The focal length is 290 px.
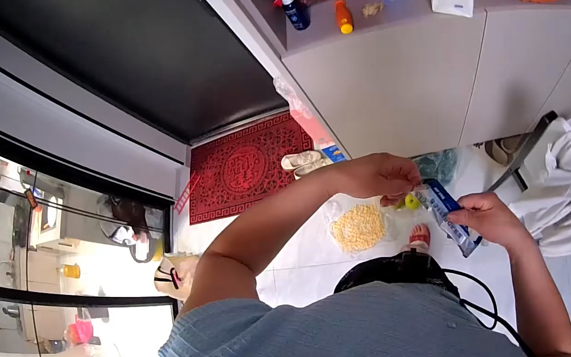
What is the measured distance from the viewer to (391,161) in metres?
0.355

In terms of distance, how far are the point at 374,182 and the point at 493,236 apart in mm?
190

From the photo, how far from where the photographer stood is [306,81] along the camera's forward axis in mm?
688

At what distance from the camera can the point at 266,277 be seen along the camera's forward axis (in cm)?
154.2

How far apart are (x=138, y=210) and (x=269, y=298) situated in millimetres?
1102

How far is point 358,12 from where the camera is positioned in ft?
1.864

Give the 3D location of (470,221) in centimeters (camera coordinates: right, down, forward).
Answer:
(25.5, 6.0, 33.4)

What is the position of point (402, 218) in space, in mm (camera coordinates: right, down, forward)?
(565, 195, 1306)

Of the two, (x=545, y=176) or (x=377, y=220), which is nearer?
(x=545, y=176)

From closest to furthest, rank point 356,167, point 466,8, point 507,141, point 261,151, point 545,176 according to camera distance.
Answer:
point 356,167
point 466,8
point 545,176
point 507,141
point 261,151

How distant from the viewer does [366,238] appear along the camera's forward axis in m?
1.364

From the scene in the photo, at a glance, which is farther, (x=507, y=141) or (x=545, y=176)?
(x=507, y=141)

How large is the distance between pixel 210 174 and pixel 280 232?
5.371ft

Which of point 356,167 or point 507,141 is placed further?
point 507,141

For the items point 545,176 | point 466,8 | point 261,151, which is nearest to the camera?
point 466,8

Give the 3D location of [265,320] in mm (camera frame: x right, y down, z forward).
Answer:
(-23, 129, 241)

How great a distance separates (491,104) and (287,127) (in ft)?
3.819

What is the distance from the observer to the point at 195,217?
192.2 cm

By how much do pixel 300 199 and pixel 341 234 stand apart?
3.680 ft

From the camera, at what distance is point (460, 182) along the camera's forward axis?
124.3 centimetres

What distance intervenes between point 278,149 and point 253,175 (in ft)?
0.722

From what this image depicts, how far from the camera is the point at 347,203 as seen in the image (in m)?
1.500

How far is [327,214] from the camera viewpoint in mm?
1533
